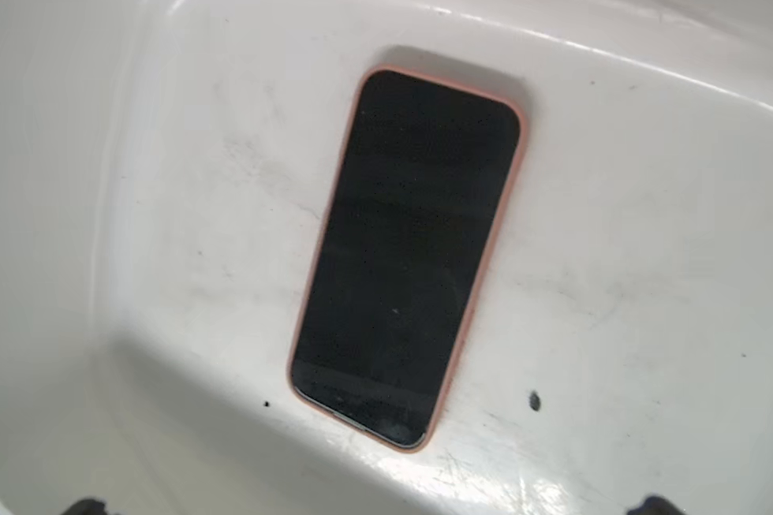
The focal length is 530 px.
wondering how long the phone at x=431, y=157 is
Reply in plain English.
The true length of the phone at x=431, y=157, not its pixel size, is 5.9 inches.
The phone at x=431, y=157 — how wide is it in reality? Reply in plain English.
The physical width of the phone at x=431, y=157 comes out to 2.9 inches.
